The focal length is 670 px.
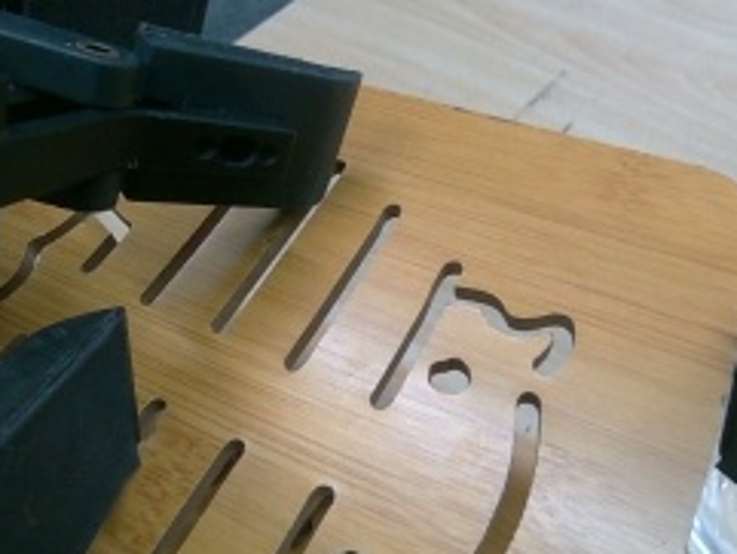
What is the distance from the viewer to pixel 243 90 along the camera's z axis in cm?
8.7

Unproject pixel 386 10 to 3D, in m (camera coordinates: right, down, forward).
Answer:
(0.009, -0.137, 0.345)

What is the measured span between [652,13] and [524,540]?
317 millimetres

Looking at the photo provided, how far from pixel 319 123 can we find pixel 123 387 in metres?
0.04

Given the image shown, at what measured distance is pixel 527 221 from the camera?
10.0 centimetres

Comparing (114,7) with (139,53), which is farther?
(114,7)

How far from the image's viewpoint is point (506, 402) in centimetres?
8.6

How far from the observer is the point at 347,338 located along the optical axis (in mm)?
94

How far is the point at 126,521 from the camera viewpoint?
8.4cm

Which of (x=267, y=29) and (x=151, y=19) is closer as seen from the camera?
(x=151, y=19)

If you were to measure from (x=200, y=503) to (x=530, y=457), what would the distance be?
43 mm

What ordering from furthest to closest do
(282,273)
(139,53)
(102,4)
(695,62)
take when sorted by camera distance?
1. (695,62)
2. (102,4)
3. (282,273)
4. (139,53)

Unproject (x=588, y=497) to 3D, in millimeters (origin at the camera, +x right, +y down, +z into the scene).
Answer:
(26, 26, 78)

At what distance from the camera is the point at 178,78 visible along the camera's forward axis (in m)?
0.08

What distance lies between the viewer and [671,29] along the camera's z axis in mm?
314

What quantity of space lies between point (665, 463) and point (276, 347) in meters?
0.05

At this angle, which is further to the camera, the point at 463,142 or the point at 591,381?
the point at 463,142

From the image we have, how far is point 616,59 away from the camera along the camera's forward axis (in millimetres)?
303

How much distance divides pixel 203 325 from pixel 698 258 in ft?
0.23

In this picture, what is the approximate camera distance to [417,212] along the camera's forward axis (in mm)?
104

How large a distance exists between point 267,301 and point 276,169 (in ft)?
0.06

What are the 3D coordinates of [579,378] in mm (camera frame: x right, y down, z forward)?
(27, 13, 86)

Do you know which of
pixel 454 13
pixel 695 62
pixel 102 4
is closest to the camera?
pixel 102 4
